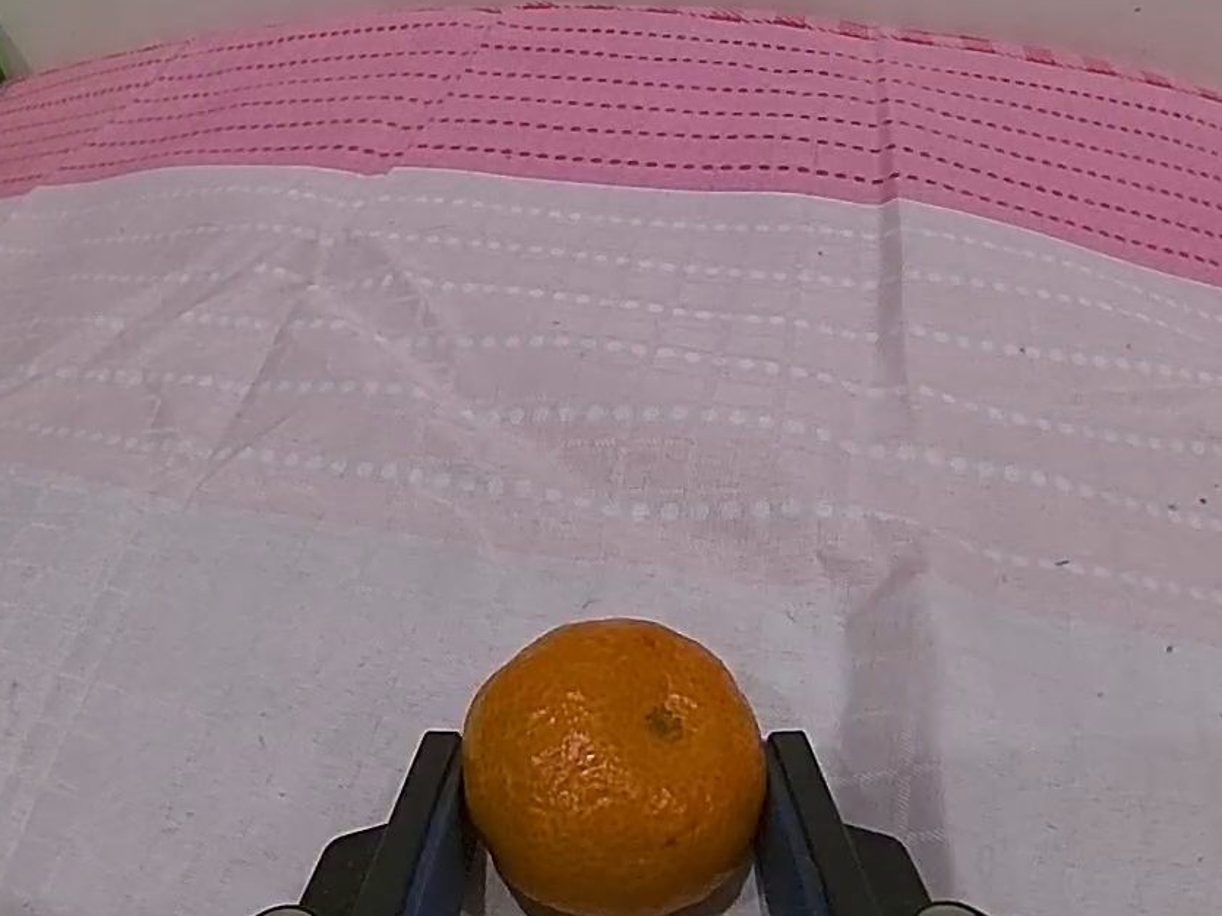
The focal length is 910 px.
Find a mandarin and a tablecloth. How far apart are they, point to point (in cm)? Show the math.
Mandarin: at (615, 770), depth ≈ 10.1 cm
Tablecloth: at (766, 445), depth ≈ 17.4 cm
Gap across the image ≈ 5.3 cm
Depth gap = 17.4 - 10.1 = 7.3 cm
Distance = √(gap across the image² + depth gap²) = √(5.3² + 7.3²) = 9.0 cm
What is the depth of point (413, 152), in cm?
26.1
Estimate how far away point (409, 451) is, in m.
0.177
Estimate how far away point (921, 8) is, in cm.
31.1
